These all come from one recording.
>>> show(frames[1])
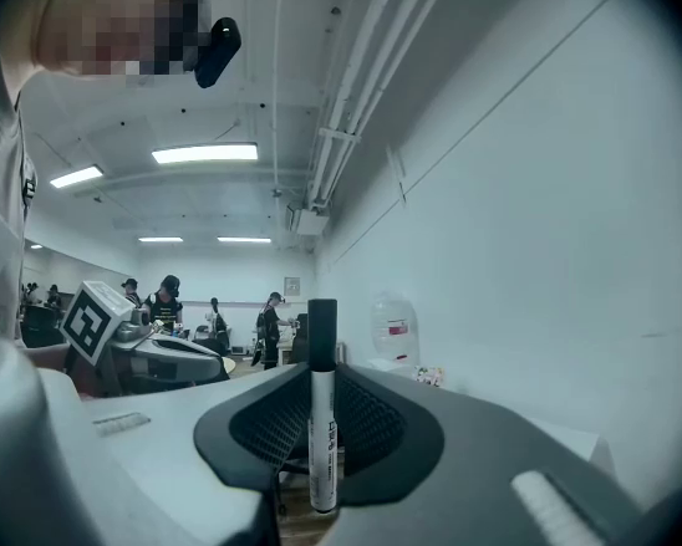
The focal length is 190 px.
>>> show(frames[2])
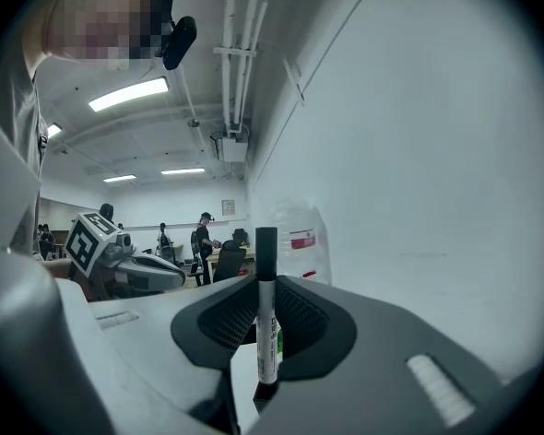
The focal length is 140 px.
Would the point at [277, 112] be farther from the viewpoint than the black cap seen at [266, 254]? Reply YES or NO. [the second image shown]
YES

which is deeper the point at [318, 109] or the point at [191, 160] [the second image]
the point at [191, 160]

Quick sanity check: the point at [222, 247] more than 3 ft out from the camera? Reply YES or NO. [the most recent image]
YES

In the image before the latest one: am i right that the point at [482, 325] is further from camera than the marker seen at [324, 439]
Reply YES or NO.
YES

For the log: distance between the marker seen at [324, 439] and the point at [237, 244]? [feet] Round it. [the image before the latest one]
18 ft

